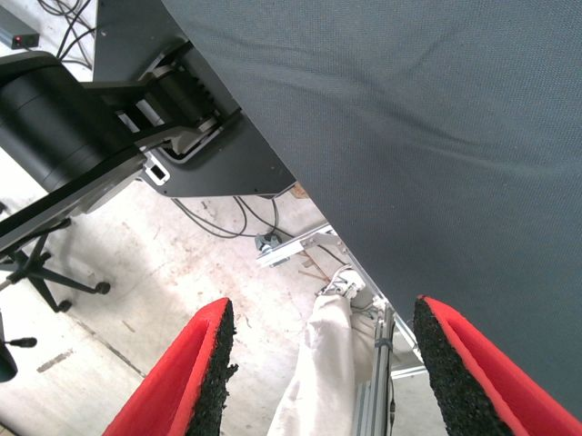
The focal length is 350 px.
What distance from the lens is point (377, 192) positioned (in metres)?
0.198

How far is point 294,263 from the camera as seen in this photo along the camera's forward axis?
152.8 cm

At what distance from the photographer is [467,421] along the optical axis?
67 mm

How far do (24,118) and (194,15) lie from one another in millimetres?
337

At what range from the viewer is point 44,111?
1.313 ft

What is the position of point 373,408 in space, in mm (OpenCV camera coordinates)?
(218, 499, 940)

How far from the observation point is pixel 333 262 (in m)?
1.471

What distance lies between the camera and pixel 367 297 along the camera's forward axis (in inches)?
55.44

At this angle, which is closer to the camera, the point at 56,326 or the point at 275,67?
the point at 275,67

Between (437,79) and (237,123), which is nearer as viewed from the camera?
(437,79)

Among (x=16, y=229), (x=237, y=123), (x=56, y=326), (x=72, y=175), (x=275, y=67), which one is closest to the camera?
(x=275, y=67)

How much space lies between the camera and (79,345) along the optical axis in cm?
252.0

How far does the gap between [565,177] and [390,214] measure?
0.086 metres

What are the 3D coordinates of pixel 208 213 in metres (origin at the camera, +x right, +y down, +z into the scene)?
(-0.360, -0.047, 1.510)

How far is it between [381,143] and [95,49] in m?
0.919

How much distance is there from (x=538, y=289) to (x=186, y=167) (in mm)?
872

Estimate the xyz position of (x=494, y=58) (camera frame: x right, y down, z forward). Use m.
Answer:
(0.089, -0.073, 0.153)

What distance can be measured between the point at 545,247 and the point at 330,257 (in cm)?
127.8

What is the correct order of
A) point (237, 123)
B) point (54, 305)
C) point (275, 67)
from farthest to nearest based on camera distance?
point (54, 305) > point (237, 123) > point (275, 67)

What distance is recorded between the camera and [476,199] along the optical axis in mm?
186

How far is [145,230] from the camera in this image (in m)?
1.679

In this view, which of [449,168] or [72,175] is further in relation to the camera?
[72,175]

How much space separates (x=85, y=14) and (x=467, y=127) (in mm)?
1295
